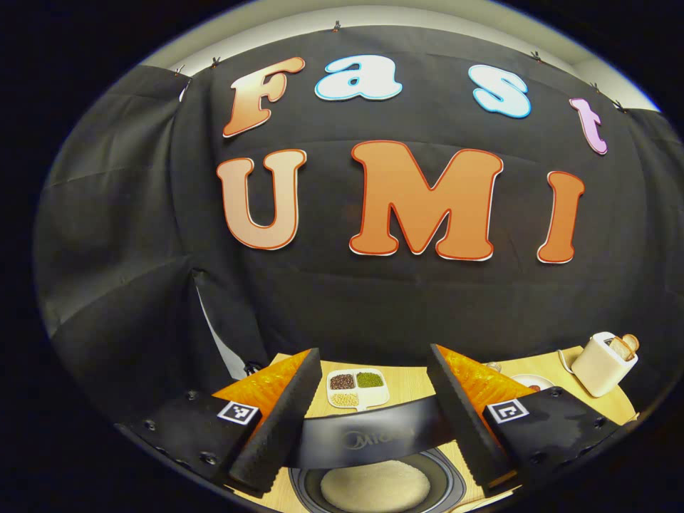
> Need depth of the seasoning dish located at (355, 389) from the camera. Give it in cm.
48.7
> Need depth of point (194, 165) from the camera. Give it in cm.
60.4
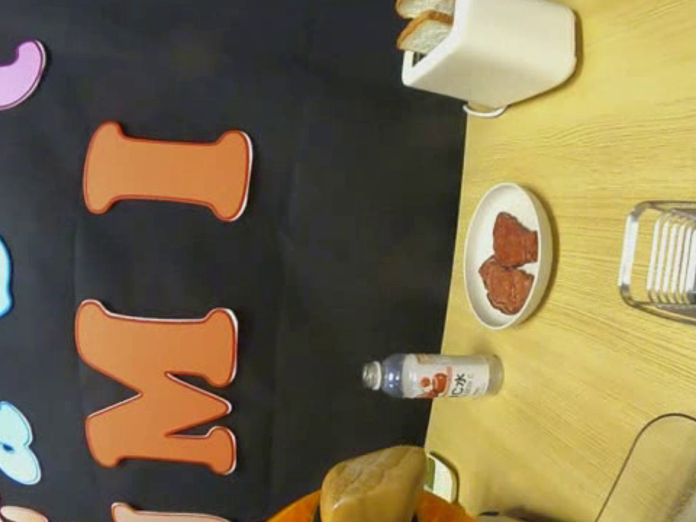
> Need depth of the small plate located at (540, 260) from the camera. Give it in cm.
49.0
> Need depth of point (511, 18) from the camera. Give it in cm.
39.7
